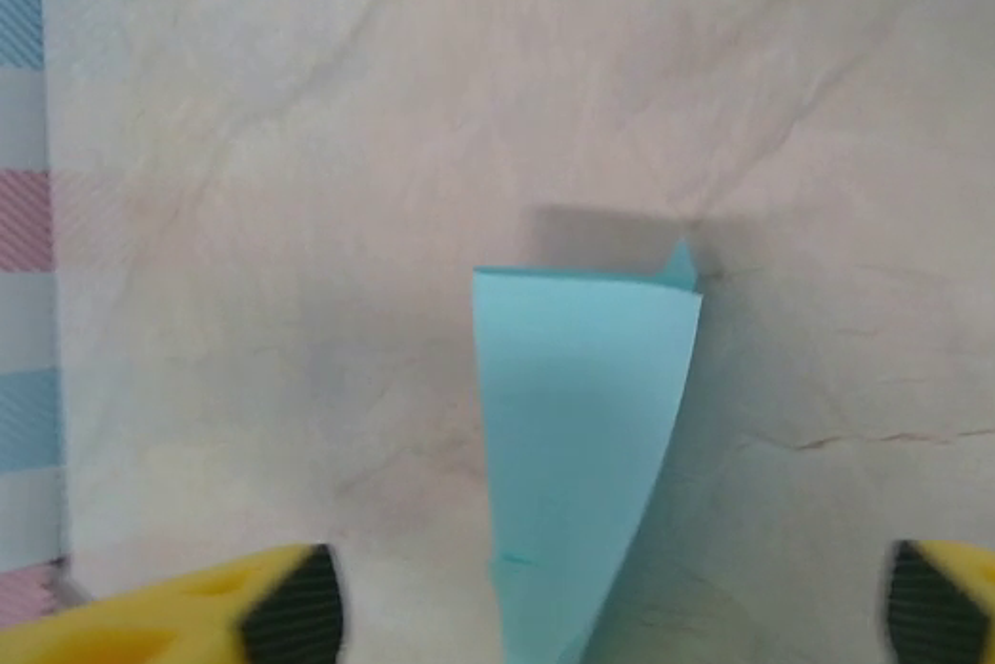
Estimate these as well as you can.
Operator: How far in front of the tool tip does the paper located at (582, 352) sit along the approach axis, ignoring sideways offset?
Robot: approx. 137 millimetres
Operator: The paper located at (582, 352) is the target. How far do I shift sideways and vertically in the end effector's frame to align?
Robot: left 8 millimetres / down 47 millimetres
